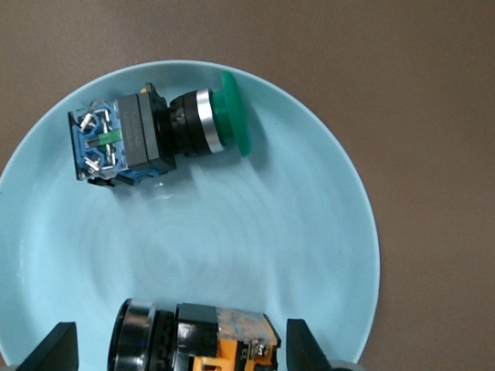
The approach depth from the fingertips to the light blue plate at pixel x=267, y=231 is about 13 mm.
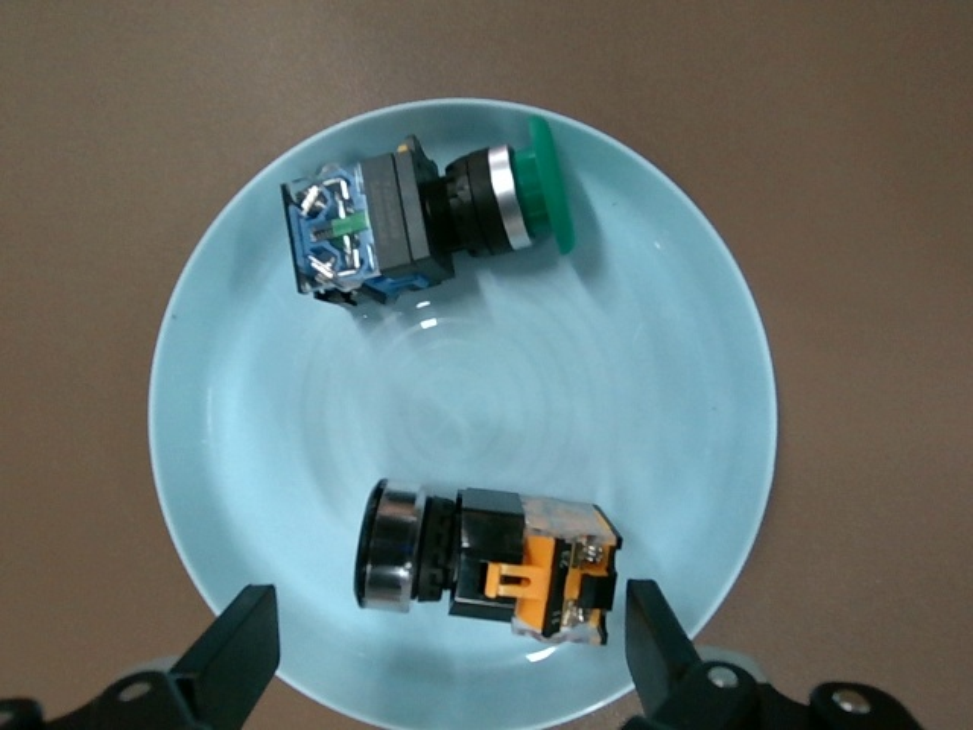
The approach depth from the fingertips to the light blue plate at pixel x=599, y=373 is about 23 mm.
